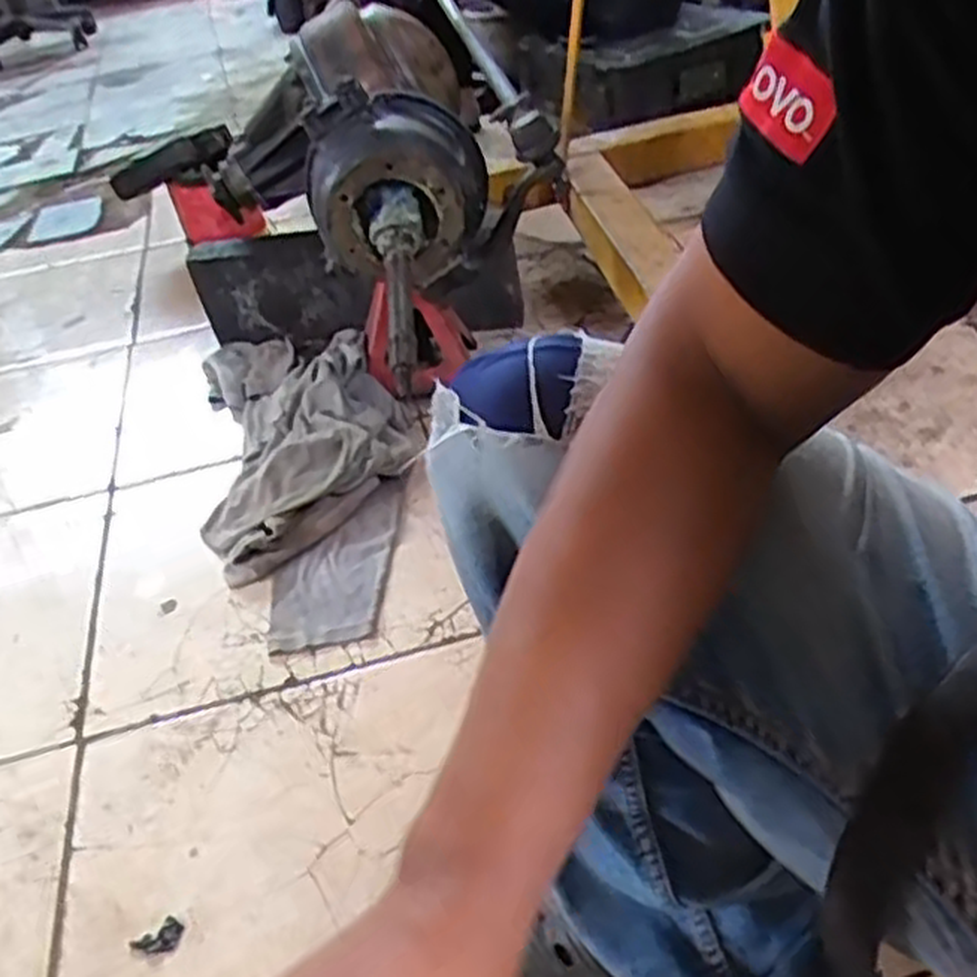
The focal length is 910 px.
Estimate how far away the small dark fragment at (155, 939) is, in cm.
69.5
